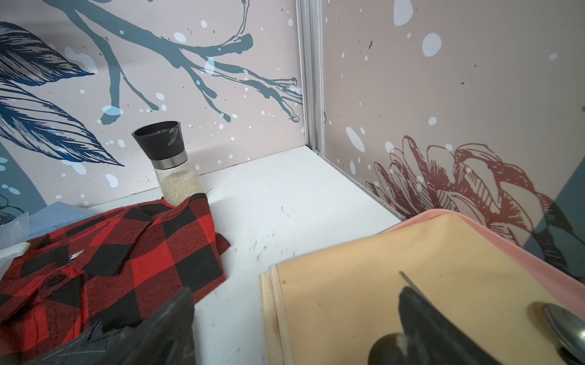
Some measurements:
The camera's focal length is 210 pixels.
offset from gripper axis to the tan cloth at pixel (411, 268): 0.13 meters right, then 0.09 meters down
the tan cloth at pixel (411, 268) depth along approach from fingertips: 0.10 meters
